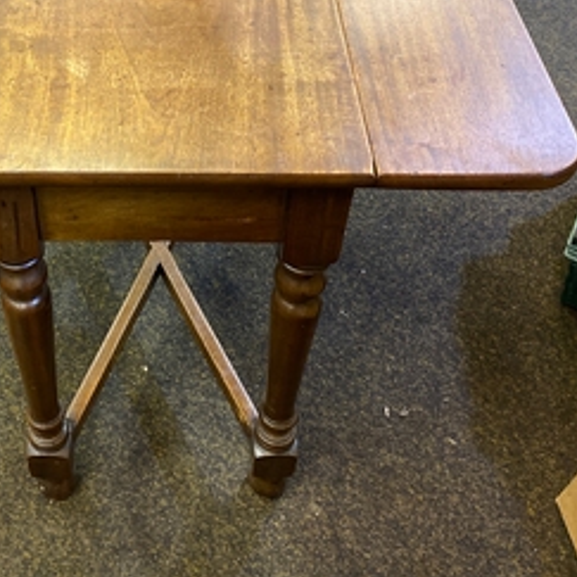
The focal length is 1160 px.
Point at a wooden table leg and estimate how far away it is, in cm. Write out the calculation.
Pixel: (295, 328)
Endpoints: (262, 495), (319, 193)
Apparent span = √((319 − 262)² + (495 − 193)²) = 307 px
True span ≈ 40.7 cm
Distance = focal length × true span / apparent span = 1160 × 40.7 / 307 = 153.8 cm
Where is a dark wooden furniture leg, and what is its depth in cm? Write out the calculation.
Pixel: (29, 326)
Endpoints: (1, 188), (60, 499)
Apparent span = √((60 − 1)² + (499 − 188)²) = 317 px
True span ≈ 41.5 cm
Distance = focal length × true span / apparent span = 1160 × 41.5 / 317 = 151.9 cm
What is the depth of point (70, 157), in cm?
130.2
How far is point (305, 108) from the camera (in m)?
1.355
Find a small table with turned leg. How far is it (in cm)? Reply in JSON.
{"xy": [167, 58], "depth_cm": 140.7}
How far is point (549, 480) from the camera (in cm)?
187.3
